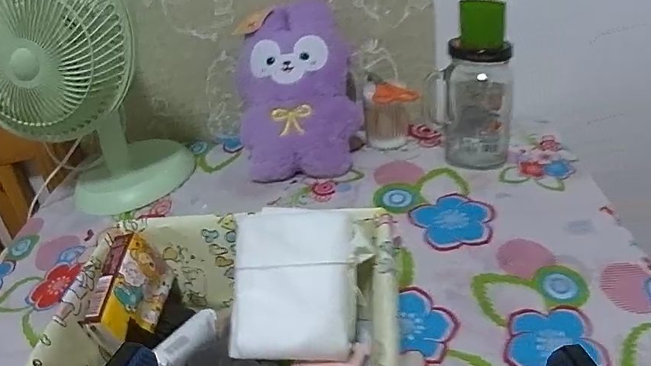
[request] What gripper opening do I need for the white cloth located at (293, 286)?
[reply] 0.069m
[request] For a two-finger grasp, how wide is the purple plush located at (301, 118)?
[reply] 0.123m
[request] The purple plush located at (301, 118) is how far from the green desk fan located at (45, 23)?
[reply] 0.292m
